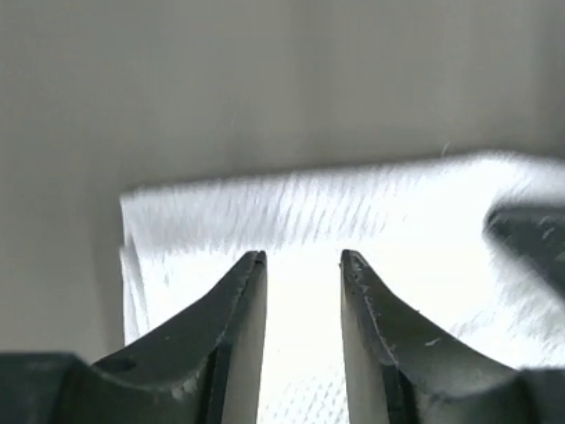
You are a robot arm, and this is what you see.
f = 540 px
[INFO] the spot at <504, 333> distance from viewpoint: 274 millimetres
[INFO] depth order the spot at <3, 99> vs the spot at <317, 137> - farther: The spot at <317, 137>
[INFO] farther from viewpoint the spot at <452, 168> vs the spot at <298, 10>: The spot at <452, 168>
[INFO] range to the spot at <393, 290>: 251 millimetres
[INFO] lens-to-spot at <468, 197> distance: 258 millimetres
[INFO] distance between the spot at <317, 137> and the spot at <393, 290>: 79 millimetres
